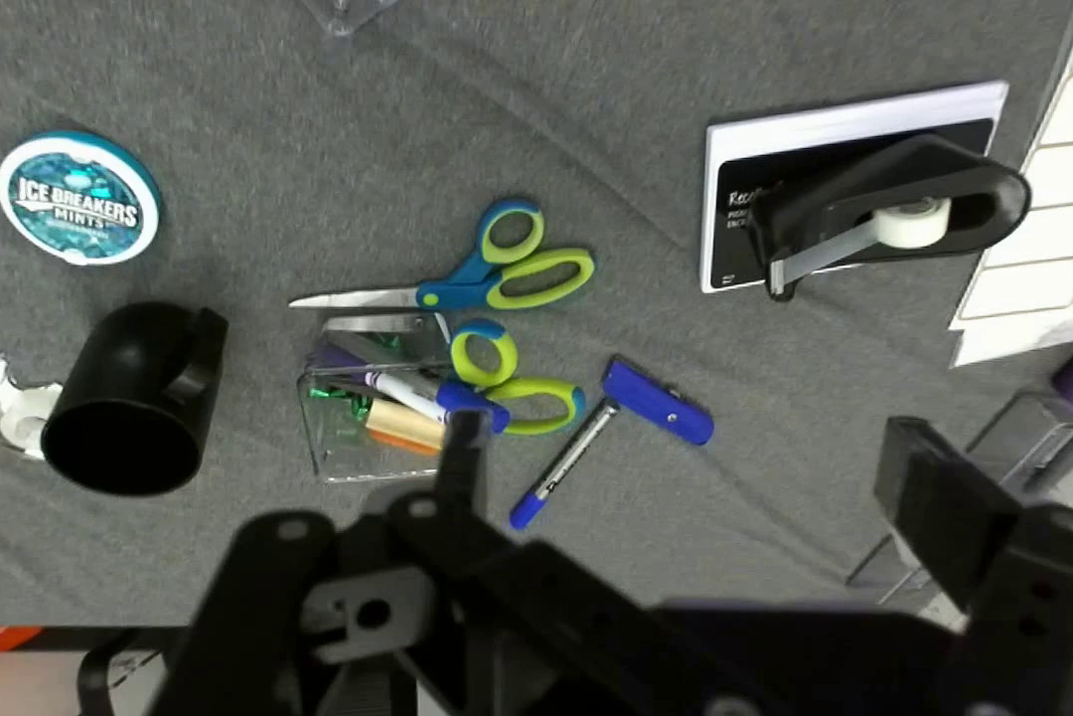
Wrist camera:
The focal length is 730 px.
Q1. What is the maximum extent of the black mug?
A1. 12.3 centimetres

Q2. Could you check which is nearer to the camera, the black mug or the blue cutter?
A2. the black mug

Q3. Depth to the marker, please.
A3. 62.8 centimetres

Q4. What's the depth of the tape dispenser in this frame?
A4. 44.4 centimetres

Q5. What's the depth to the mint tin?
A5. 41.6 centimetres

